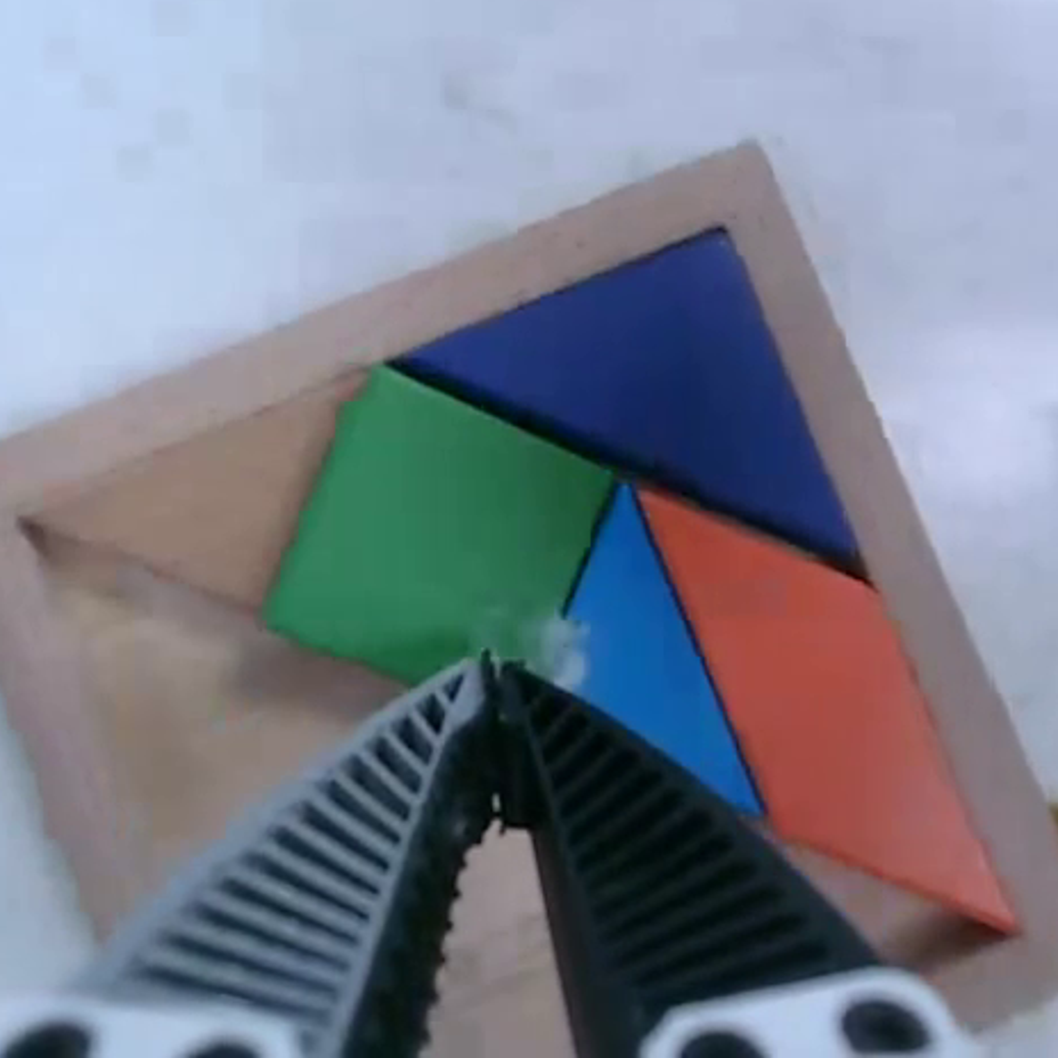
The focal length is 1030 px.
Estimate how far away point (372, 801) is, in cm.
10.0
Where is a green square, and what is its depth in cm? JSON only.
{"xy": [429, 514], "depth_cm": 13.8}
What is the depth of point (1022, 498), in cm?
15.2
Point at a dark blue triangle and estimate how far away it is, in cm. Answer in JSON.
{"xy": [646, 384], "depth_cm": 14.0}
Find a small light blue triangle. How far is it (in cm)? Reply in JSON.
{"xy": [646, 650], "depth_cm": 13.7}
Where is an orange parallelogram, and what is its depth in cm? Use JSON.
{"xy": [828, 694], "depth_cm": 13.8}
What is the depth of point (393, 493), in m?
0.14
